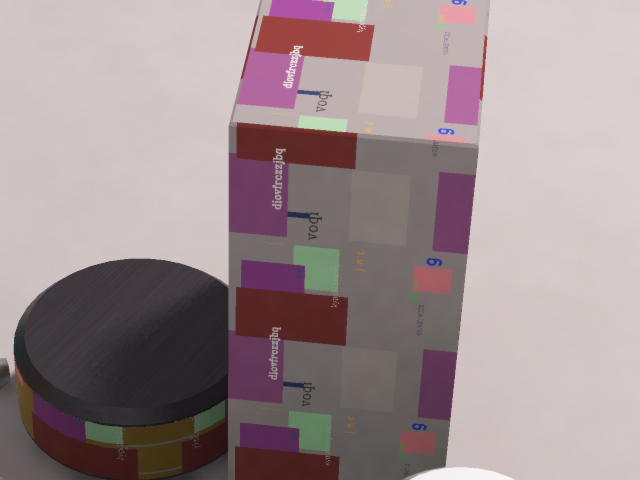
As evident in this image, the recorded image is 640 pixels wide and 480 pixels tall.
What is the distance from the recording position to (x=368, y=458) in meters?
0.548

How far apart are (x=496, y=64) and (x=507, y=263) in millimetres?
138

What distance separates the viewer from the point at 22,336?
66.4 cm

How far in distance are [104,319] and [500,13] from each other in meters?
0.305

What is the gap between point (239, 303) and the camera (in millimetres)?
516

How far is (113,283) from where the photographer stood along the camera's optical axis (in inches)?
27.00

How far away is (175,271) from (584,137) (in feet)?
0.711

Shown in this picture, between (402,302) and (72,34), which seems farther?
(72,34)

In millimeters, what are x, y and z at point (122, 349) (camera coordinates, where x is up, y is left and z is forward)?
(-37, 68, 659)

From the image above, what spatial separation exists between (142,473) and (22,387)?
51 millimetres

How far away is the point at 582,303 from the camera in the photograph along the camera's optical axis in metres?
0.739

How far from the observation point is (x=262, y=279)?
1.672 feet

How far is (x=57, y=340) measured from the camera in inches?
26.06

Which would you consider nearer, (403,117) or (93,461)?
(403,117)

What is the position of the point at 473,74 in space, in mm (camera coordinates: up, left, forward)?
(43, -40, 499)

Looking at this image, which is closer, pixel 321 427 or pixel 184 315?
pixel 321 427

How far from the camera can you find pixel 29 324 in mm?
668
